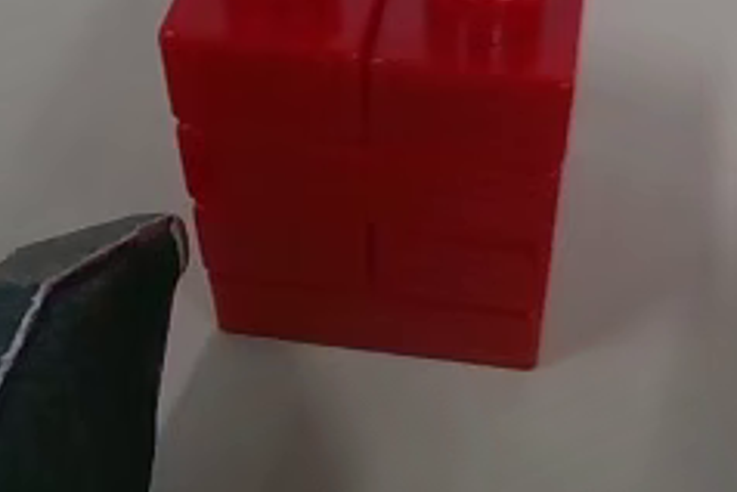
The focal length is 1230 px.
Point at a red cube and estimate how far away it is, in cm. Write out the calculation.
Position in the image: (379, 91)
Endpoints: (162, 50), (571, 99)
Apparent size = sqrt((571 - 162)^2 + (99 - 50)^2) = 412 px
Physical size: about 3.1 cm
Depth = focal length * physical size / apparent size = 1230 * 3.1 / 412 = 9.3 cm
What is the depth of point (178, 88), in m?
0.10
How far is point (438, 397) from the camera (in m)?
0.11
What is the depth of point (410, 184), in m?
0.10
